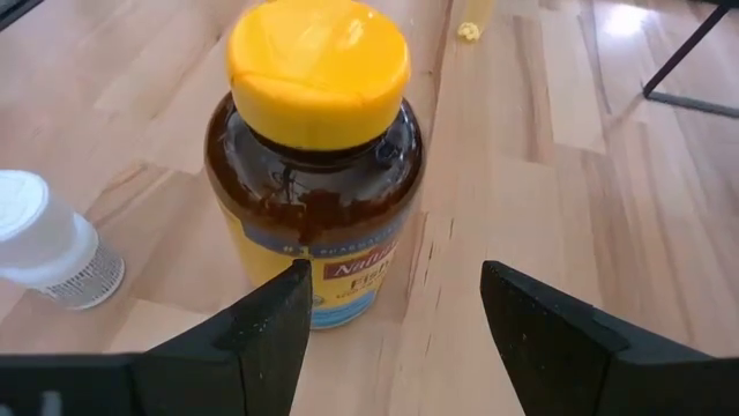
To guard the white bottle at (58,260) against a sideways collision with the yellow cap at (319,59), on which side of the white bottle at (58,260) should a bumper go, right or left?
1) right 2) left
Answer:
1
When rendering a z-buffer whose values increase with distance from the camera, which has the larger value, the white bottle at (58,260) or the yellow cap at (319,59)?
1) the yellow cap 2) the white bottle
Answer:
2
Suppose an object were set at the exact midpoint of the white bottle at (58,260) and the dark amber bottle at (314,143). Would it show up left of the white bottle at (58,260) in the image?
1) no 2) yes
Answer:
1
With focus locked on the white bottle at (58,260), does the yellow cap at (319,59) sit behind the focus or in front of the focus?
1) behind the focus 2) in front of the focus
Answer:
2
